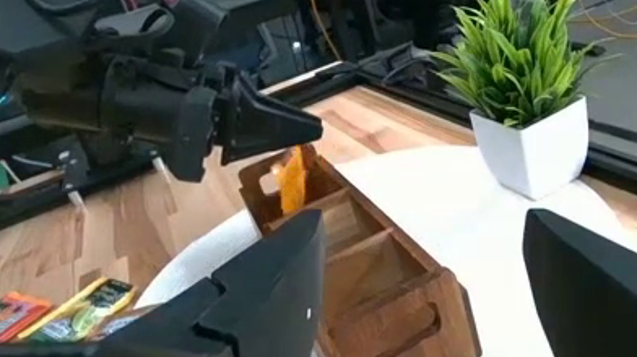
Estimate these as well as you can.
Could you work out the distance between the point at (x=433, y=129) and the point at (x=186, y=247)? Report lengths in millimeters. roughly 287 mm
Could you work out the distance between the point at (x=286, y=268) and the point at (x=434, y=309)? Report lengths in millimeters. roughly 208 mm
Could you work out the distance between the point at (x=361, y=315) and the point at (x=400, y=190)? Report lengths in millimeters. roughly 237 mm
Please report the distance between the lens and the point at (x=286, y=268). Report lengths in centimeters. Approximately 8.0 cm.
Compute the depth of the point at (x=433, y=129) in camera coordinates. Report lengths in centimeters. Somewhere near 58.2 cm.
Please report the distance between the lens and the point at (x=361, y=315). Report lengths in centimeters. Looks like 25.8 cm.
